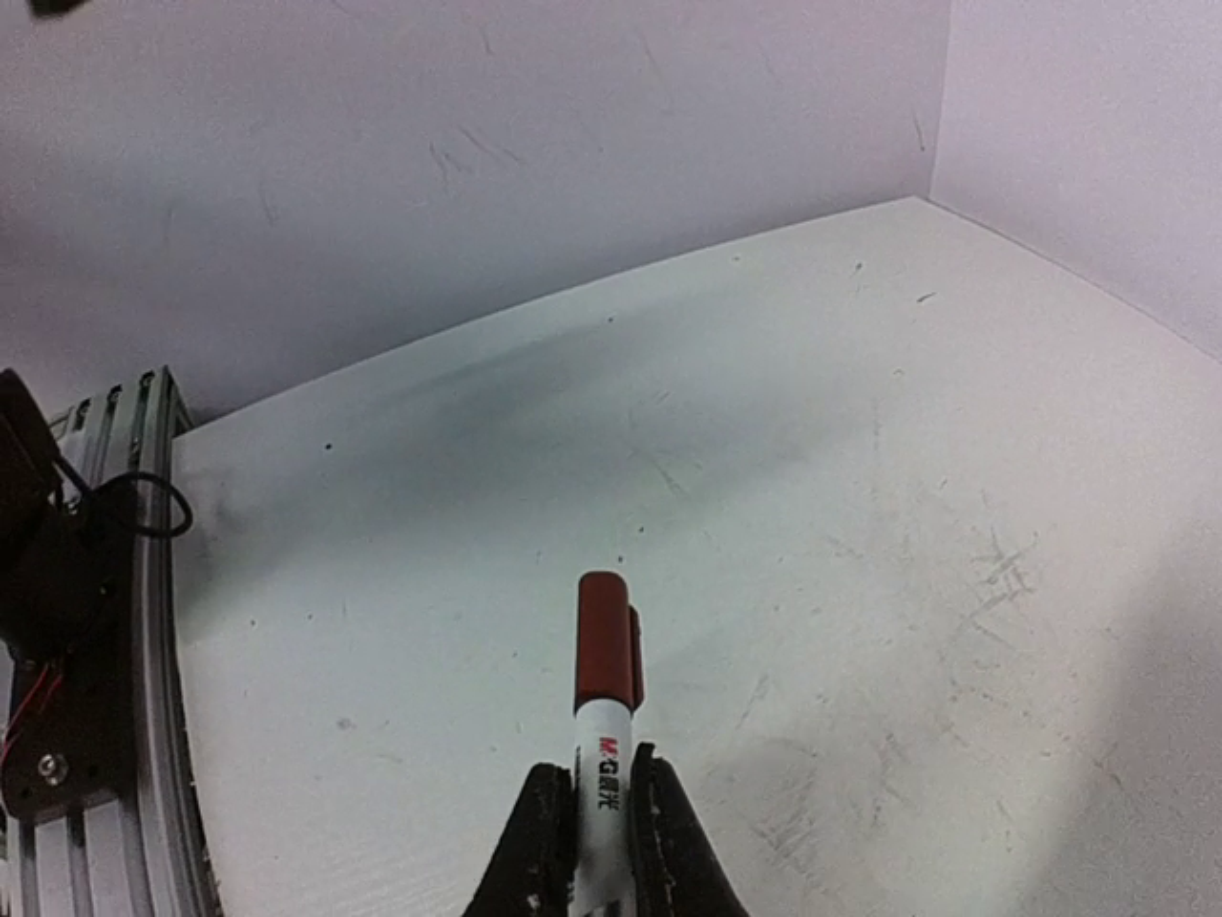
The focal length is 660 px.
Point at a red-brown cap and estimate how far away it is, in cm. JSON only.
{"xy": [608, 625], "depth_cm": 13.3}
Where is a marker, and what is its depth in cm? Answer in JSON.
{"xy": [608, 692], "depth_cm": 11.5}
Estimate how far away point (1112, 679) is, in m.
0.206
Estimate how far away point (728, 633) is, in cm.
24.9
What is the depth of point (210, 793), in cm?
20.4
